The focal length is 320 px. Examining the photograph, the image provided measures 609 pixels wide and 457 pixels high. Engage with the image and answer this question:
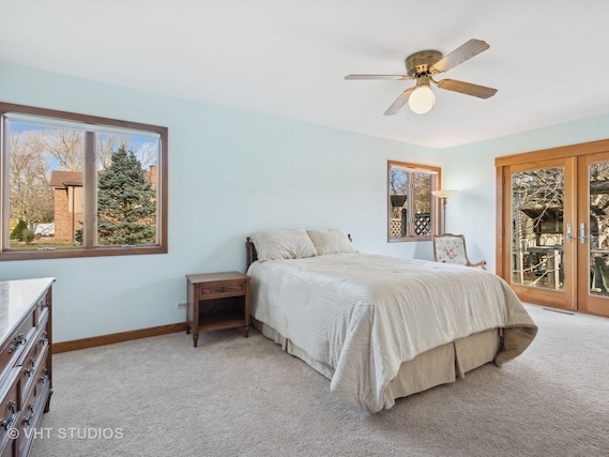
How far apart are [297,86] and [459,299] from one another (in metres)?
2.33

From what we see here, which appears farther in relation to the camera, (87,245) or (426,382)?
(87,245)

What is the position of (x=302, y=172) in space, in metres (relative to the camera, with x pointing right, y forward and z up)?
(-0.02, 4.16, 0.73)

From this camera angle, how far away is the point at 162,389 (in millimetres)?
2237

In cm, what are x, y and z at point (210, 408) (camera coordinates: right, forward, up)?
(-58, 200, -112)

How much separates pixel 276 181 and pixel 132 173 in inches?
61.3

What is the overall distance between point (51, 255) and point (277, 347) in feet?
7.02

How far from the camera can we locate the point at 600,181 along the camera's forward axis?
150 inches

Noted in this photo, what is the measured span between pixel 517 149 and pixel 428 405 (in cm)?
412

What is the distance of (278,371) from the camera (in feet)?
8.10

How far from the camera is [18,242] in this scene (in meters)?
2.82

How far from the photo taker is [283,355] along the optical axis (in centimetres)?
277

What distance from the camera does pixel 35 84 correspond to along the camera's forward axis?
279 centimetres

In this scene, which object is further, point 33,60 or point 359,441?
point 33,60

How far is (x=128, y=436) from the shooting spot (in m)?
1.76

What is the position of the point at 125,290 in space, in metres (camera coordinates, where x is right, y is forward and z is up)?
(-1.72, 3.13, -0.60)

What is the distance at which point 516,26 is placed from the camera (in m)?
2.04

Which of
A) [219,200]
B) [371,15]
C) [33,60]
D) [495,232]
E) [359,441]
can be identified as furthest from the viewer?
[495,232]

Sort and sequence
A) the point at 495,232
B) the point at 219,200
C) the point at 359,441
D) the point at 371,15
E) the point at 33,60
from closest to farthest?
the point at 359,441 → the point at 371,15 → the point at 33,60 → the point at 219,200 → the point at 495,232

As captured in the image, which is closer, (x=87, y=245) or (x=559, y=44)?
(x=559, y=44)

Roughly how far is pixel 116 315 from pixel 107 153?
5.12 ft

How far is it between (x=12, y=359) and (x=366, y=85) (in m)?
3.03

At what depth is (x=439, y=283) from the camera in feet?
7.34
